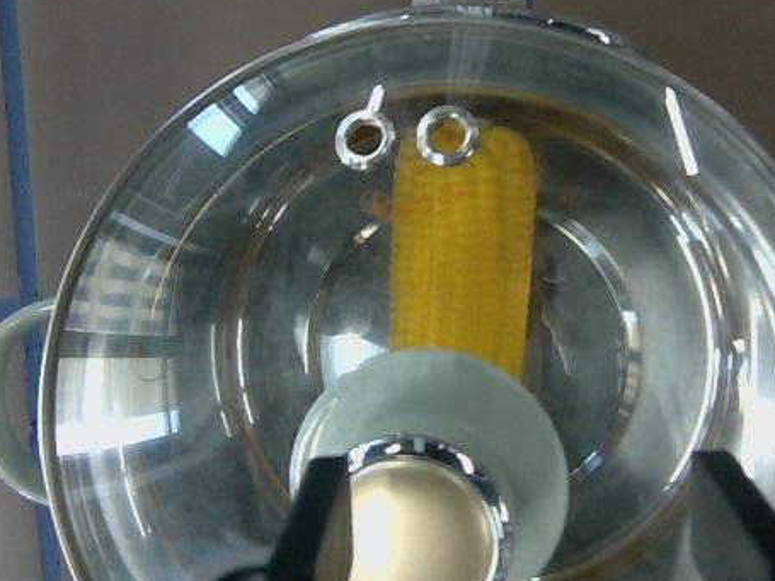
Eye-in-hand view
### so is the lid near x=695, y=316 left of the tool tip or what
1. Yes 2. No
2.

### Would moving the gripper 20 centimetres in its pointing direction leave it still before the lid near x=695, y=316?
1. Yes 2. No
2.

